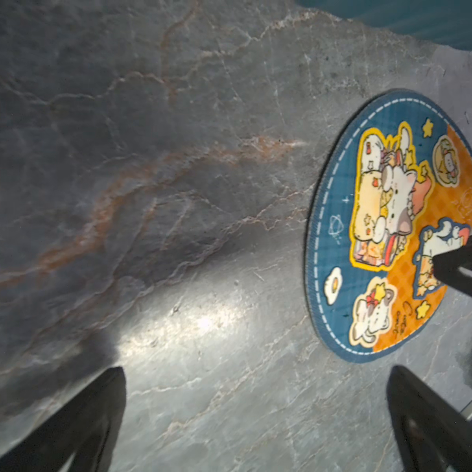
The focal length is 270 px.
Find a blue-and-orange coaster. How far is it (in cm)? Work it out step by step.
Position in the image: (397, 209)
Opposite edges: (331, 349), (439, 107)
Size in pixels = √((439 − 331)² + (349 − 107)²) = 265 px
True size ≈ 17.6 cm
Distance = focal length × true size / size in pixels = 270 × 17.6 / 265 = 17.9 cm
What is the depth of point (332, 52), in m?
0.135
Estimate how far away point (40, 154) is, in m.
0.083
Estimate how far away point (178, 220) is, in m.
0.109
